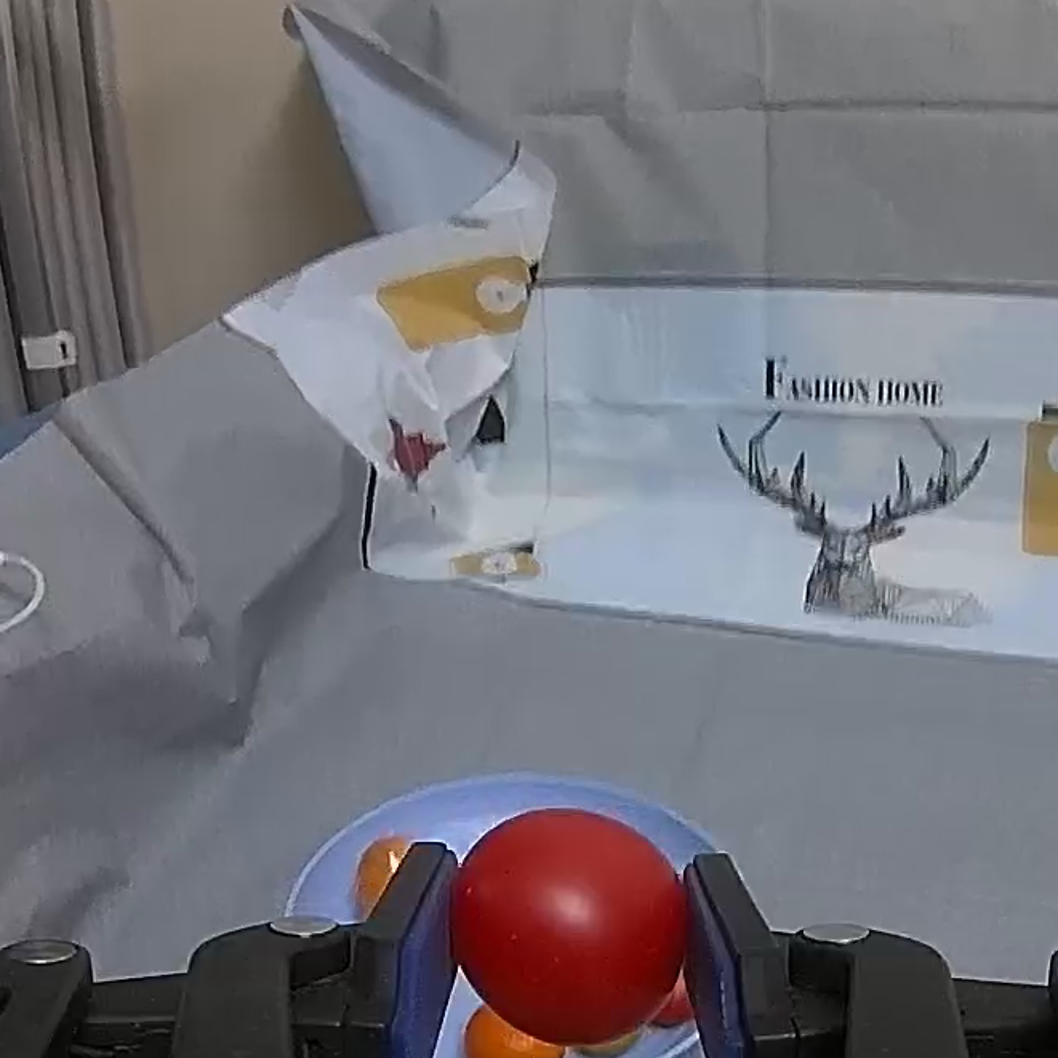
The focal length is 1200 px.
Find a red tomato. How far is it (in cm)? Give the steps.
Location: (570, 921)
Endpoints: (497, 1012), (638, 836)
Apparent size = sqrt((638 - 497)**2 + (1012 - 836)**2) = 226 px
Physical size ~ 2.5 cm
Distance = focal length * physical size / apparent size = 1200 * 2.5 / 226 = 13.3 cm
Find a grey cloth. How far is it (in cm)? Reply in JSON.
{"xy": [810, 111], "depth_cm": 77.1}
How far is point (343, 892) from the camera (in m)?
0.512
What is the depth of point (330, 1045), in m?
0.093
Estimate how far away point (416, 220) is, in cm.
83.5
